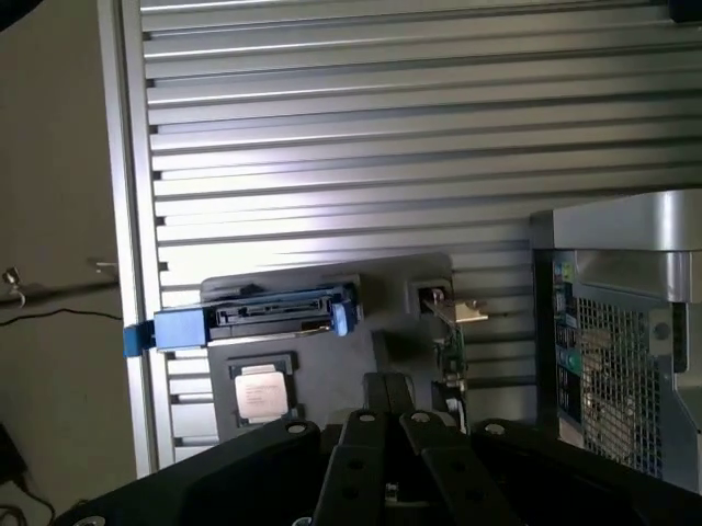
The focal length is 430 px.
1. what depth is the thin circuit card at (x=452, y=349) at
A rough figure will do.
0.32 meters
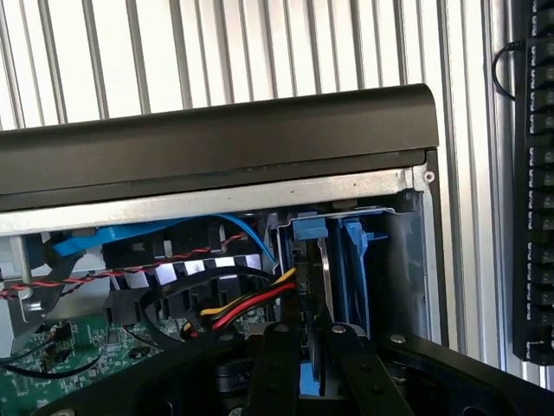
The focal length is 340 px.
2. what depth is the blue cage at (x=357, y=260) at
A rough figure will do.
0.20 meters
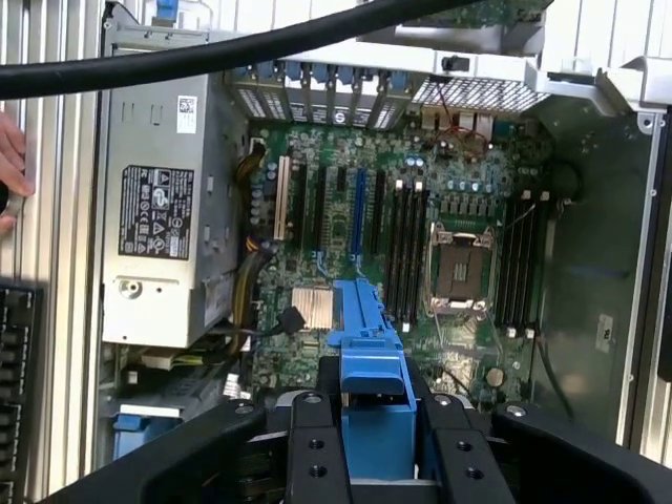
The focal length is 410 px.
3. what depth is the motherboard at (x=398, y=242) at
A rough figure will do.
0.45 meters
